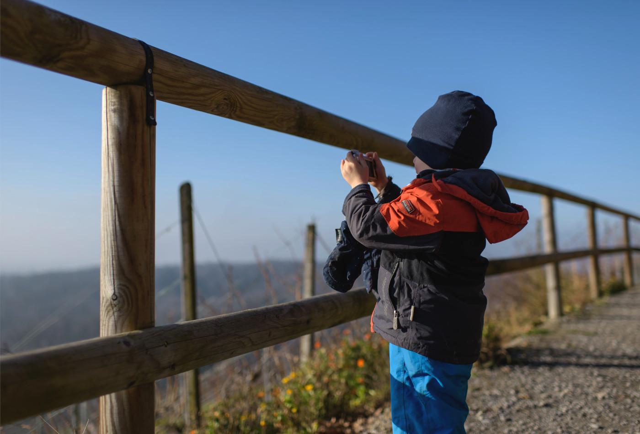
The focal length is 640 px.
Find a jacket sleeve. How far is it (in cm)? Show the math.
Position in the image: (379, 226)
Edges: (344, 203), (438, 245)
Apparent size = √((438 - 344)² + (245 - 203)²) = 103 px
True size ≈ 22.7 cm
Distance from the camera = focal length · true size / apparent size = 640 · 22.7 / 103 = 141.0 cm
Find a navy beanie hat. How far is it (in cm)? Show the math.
Position in the image: (454, 132)
Edges: (415, 155), (492, 110)
Apparent size = √((492 - 415)² + (155 - 110)²) = 89 px
True size ≈ 20.8 cm
Distance from the camera = focal length · true size / apparent size = 640 · 20.8 / 89 = 149.6 cm
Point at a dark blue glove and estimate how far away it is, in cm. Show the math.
Position in the image: (350, 262)
Edges: (340, 225), (376, 297)
Apparent size = √((376 - 340)² + (297 - 225)²) = 80 px
True size ≈ 19.6 cm
Distance from the camera = focal length · true size / apparent size = 640 · 19.6 / 80 = 156.8 cm
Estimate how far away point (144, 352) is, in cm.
121.9
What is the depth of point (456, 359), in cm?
144.0
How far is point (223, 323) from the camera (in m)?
1.369
